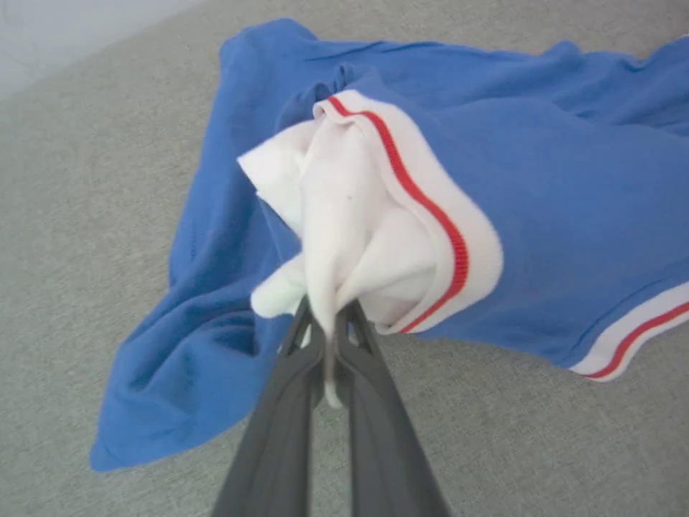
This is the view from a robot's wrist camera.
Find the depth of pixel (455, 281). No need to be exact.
Seen from the camera, pixel (455, 281) lies at a depth of 108 mm.
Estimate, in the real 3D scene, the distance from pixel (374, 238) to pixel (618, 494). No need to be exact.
The distance separating pixel (374, 238) and pixel (618, 494) is roughly 168 mm.
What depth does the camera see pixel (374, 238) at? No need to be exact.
The photo places pixel (374, 238) at a depth of 107 mm.
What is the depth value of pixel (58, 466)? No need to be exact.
The camera sees pixel (58, 466) at a depth of 169 mm.
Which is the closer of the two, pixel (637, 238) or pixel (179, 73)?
Comparing pixel (637, 238) and pixel (179, 73), the smaller distance from the camera belongs to pixel (637, 238).
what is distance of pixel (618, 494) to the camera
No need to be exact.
The camera sees pixel (618, 494) at a depth of 157 mm.
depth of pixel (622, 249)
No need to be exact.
The photo places pixel (622, 249) at a depth of 142 mm.
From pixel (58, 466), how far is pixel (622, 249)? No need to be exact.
The segment joining pixel (58, 466) and pixel (622, 249) has a length of 275 mm.
